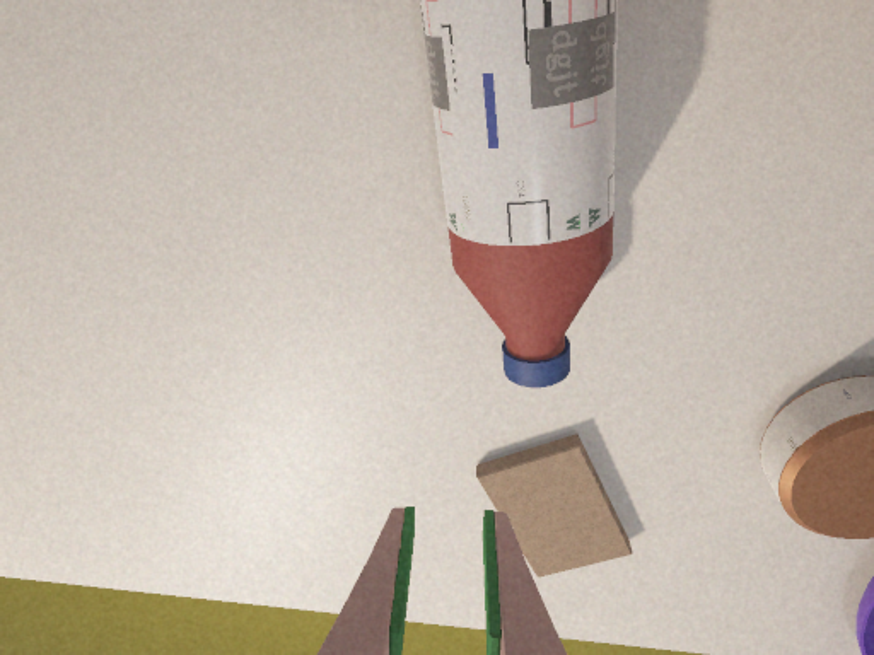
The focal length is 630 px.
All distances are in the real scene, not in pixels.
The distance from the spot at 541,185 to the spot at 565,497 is 20.8 centimetres.
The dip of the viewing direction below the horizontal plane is 59°.
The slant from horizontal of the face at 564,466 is 0°.
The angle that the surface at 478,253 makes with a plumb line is 52°.
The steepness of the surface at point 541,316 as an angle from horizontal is 28°.
